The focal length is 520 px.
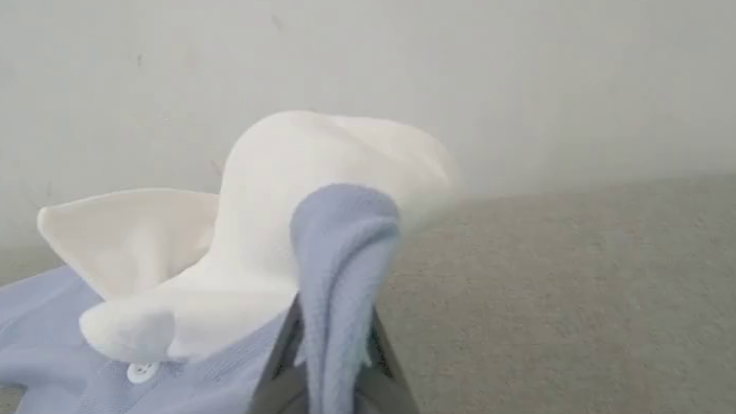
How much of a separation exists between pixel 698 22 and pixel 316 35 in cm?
31.5

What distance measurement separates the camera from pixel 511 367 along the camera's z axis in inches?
10.71

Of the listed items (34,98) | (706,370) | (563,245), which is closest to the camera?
(706,370)

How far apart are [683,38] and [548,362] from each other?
326mm

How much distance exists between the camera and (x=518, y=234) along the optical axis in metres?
0.37

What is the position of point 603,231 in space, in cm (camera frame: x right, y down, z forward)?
(16.0, 1.7, 36.0)

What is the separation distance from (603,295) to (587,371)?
6.0cm

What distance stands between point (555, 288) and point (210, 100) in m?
0.37

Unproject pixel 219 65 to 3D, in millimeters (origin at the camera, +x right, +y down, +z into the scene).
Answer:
(-142, -135, 490)

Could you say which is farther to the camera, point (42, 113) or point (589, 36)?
point (42, 113)

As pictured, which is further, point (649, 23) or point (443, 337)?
point (649, 23)

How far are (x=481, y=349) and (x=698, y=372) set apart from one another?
104mm

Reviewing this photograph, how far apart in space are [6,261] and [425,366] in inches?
16.67

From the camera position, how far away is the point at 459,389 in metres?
0.27

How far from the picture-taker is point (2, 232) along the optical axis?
2.181 ft

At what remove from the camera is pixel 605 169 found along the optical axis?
1.723ft

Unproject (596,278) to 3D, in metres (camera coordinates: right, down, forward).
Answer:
(0.139, 0.045, 0.321)

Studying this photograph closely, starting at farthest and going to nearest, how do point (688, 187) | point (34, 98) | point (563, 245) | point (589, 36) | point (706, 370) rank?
point (34, 98)
point (589, 36)
point (688, 187)
point (563, 245)
point (706, 370)

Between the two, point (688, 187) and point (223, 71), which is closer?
point (688, 187)

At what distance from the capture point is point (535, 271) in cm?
33.4

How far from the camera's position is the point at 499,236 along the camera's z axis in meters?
0.37

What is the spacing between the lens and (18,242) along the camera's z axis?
674mm

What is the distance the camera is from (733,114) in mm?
479
